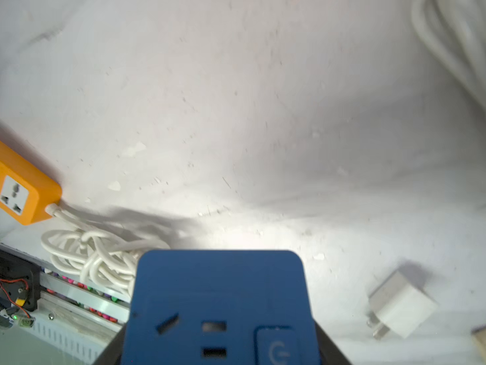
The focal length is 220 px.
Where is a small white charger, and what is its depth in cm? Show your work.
Pixel: (399, 310)
Edge pixels: (373, 330), (419, 286)
Apparent size = √((419 - 373)² + (330 - 286)²) = 64 px
True size ≈ 5.0 cm
Depth = focal length · true size / apparent size = 220 · 5.0 / 64 = 17.2 cm
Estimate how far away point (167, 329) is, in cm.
6.7
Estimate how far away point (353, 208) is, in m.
0.19
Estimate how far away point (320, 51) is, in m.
0.17
